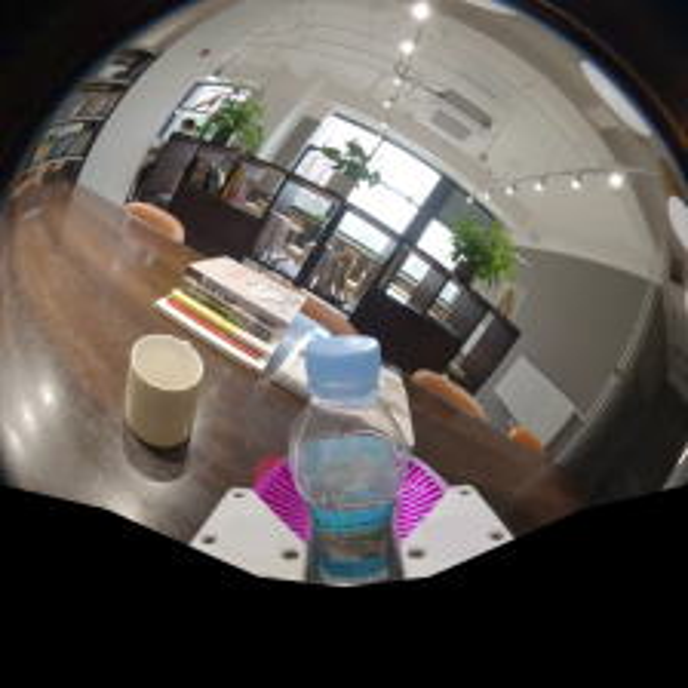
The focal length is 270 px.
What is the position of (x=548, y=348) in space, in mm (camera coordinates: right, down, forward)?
(2997, 80, 3106)

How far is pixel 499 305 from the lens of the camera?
5.767 feet

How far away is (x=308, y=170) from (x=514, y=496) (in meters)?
6.38

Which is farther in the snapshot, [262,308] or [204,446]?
[262,308]

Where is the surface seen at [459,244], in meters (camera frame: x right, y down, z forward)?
(0.789, -0.683, 1.648)

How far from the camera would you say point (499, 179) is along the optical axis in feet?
14.42

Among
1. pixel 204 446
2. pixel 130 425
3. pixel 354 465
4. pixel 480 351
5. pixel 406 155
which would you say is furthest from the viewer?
pixel 406 155

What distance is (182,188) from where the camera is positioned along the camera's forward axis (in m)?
1.31

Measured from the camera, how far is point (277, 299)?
54.7 cm

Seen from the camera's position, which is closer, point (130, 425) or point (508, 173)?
point (130, 425)

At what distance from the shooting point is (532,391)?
2.98m

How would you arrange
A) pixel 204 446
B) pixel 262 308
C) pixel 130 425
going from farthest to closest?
pixel 262 308
pixel 204 446
pixel 130 425

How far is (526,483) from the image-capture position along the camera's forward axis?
64.0 cm

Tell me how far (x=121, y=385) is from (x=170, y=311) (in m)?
0.20

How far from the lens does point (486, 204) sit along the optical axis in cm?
511.9

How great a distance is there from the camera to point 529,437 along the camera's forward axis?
1.07m

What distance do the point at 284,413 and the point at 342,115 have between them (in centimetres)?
671.2

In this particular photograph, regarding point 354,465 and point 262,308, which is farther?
point 262,308

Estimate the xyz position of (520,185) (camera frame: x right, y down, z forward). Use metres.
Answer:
(3.574, -3.200, 3.810)

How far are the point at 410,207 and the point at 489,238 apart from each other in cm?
462.6

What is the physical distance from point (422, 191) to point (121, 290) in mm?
6289

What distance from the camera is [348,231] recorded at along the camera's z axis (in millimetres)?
5278

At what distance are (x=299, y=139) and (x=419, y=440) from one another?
6439 millimetres
